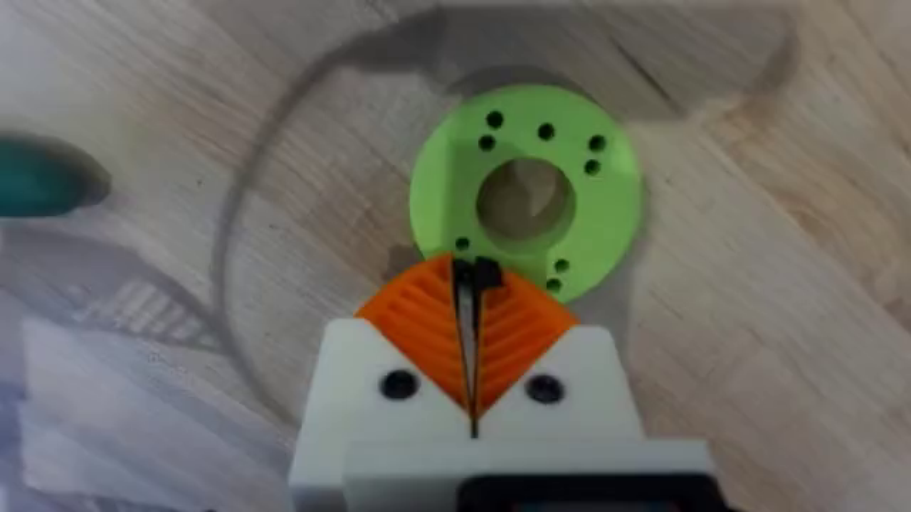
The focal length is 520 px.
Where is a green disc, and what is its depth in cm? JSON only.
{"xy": [523, 121], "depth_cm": 18.6}
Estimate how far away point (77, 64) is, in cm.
19.7
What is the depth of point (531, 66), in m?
0.198
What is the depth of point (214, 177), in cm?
21.1
